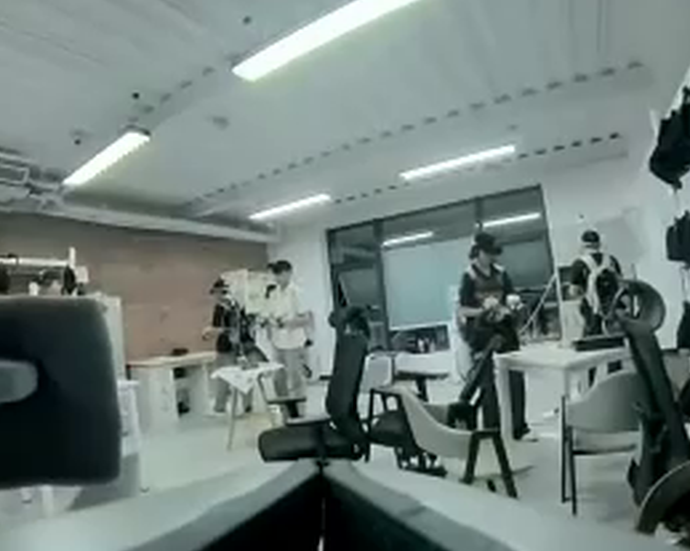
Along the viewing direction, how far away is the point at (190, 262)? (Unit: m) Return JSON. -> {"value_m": 5.18}
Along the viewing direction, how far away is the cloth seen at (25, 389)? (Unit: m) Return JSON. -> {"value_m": 0.19}
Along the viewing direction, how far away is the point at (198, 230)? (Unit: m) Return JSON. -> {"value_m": 5.01}
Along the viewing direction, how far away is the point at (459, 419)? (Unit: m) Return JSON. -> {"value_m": 1.94}
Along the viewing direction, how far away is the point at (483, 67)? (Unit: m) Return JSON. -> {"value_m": 2.92}
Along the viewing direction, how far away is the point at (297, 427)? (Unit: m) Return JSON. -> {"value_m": 2.21}
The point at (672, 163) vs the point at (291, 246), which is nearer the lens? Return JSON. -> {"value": "point at (672, 163)"}
